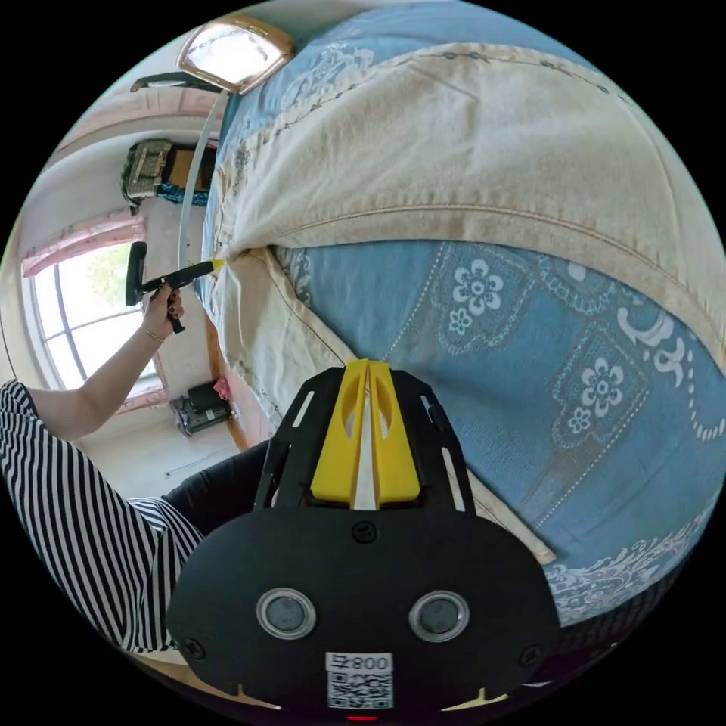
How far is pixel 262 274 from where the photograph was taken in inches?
13.51

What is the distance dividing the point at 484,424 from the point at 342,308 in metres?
0.200

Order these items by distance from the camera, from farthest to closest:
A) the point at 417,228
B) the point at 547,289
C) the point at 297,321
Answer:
the point at 297,321 → the point at 417,228 → the point at 547,289

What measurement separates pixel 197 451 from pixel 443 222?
14.850ft

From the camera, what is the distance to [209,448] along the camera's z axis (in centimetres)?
317.8

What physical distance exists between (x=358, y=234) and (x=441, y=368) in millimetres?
161

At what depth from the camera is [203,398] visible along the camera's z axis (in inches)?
128.05

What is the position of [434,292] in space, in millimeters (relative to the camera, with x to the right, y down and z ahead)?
(59, -66, 174)

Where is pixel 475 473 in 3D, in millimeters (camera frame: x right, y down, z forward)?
(114, 110, 192)

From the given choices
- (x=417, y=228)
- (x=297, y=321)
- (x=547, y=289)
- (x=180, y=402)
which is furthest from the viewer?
(x=180, y=402)

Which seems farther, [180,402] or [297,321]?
[180,402]

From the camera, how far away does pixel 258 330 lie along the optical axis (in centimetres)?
39.8

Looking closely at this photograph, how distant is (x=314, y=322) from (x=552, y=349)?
270 mm

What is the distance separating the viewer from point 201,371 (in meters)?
3.243

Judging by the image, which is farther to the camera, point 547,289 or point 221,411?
point 221,411

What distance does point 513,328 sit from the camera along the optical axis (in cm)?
14.0

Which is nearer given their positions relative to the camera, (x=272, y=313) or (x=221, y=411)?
(x=272, y=313)

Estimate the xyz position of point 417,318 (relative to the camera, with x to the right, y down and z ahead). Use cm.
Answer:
(4.7, -4.7, 19.2)

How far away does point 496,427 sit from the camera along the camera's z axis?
0.170m

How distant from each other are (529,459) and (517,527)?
3.81 inches

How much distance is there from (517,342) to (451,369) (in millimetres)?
63

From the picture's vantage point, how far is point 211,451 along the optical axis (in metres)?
3.150

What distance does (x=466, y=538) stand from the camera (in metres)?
0.042
